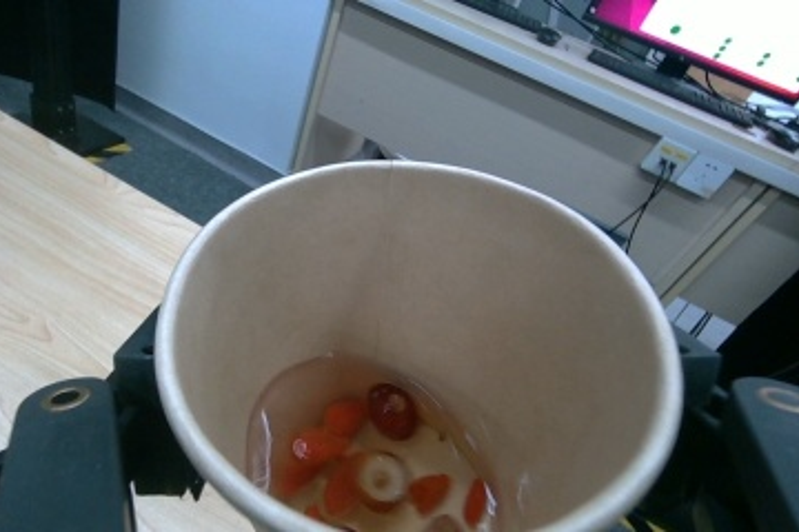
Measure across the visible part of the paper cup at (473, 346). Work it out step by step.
Actual size ≈ 7.2 cm
Edges: (156, 346), (675, 346)
Size in the image = 675 - 156 = 519 px
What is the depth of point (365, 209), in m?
0.105
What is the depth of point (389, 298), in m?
0.123
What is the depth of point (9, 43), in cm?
146.7
